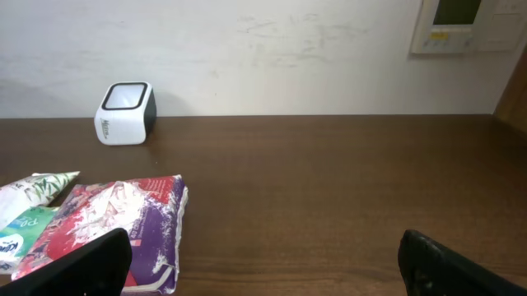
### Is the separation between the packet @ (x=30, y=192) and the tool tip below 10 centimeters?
nope

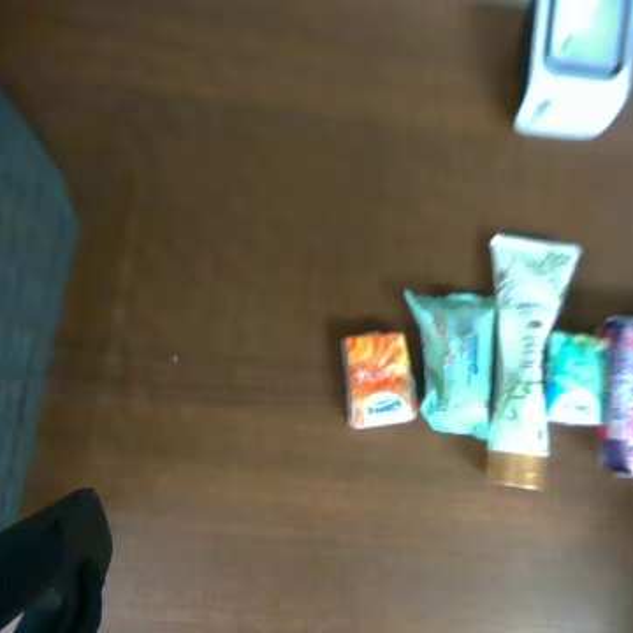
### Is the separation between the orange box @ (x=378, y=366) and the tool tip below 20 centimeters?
nope

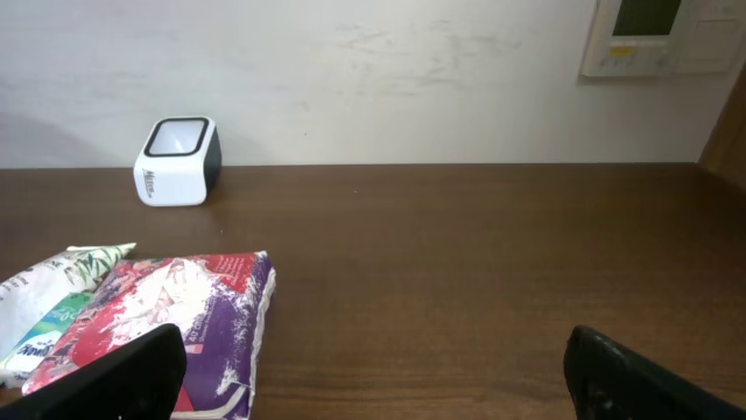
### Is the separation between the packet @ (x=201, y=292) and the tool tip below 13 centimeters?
nope

